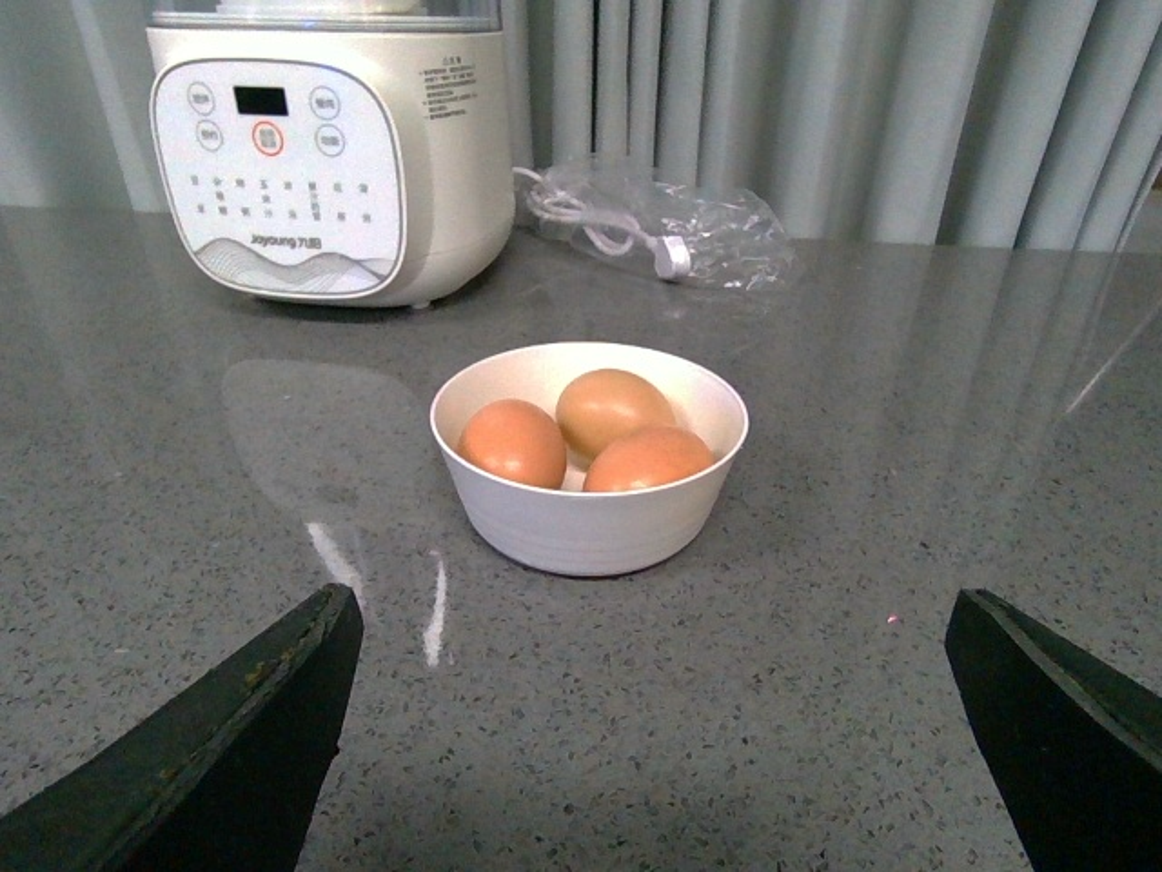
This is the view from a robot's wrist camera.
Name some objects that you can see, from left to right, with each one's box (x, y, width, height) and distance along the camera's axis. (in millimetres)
- white kitchen appliance: [147, 0, 367, 307]; 399 mm
- white bowl: [430, 342, 318, 234]; 238 mm
- brown egg: [458, 400, 108, 89]; 267 mm
- white power cord: [514, 167, 178, 113]; 534 mm
- clear plastic bag: [516, 154, 279, 137]; 612 mm
- brown egg: [556, 369, 119, 91]; 290 mm
- brown egg: [583, 427, 132, 65]; 252 mm

